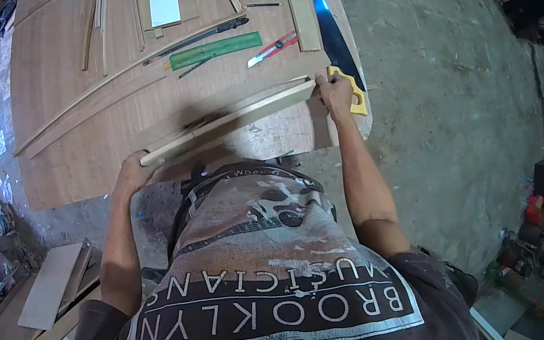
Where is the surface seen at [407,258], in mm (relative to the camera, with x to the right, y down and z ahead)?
(181, 111, 277)

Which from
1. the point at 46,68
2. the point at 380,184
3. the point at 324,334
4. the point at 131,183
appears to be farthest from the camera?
the point at 46,68

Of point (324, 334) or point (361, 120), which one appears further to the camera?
point (361, 120)

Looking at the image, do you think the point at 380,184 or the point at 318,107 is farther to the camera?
the point at 318,107

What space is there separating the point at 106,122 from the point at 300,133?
56.0cm

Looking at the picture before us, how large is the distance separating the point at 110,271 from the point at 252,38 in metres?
0.652

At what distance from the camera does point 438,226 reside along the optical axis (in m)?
1.746

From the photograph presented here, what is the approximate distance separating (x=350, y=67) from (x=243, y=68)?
1.003 ft

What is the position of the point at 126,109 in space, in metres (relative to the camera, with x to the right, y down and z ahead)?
(-0.404, -0.178, 0.606)

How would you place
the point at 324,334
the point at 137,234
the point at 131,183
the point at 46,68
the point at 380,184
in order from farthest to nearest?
the point at 137,234 > the point at 46,68 > the point at 131,183 > the point at 380,184 > the point at 324,334

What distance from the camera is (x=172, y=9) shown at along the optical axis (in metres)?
0.546

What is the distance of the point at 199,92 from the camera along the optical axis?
0.622 meters

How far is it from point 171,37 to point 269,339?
716mm

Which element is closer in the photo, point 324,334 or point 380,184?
point 324,334

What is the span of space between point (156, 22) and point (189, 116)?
11.64 inches

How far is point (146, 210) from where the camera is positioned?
1387 mm

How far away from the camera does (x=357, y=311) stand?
18.0 cm

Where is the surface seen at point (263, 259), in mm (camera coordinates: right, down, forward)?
(-8, 92, 246)

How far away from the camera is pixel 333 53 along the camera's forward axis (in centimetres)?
64.6

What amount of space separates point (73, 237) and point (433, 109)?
2.853 metres

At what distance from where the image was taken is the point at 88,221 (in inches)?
53.73

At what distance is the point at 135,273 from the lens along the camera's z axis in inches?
15.13

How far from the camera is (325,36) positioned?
2.105 ft
